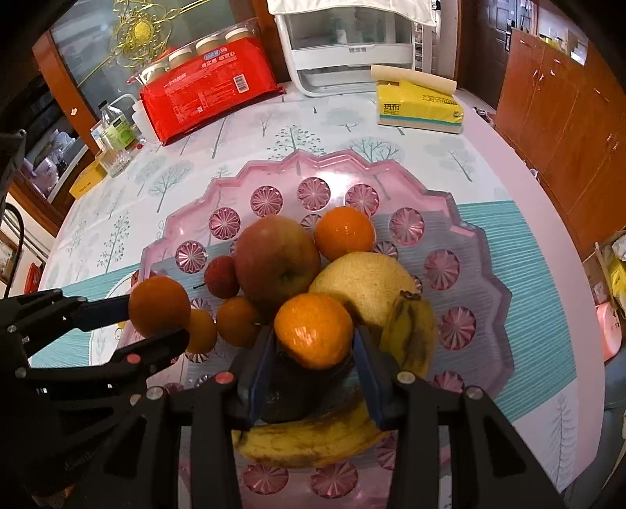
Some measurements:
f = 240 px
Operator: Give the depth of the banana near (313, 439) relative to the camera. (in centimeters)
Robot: about 10.4 cm
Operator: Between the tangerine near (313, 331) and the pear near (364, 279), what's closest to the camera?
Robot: the tangerine
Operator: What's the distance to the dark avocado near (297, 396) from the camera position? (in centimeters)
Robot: about 12.4 cm
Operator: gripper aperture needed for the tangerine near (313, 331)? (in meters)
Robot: about 0.036 m
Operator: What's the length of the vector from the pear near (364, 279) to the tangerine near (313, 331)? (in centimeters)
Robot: about 4.4 cm
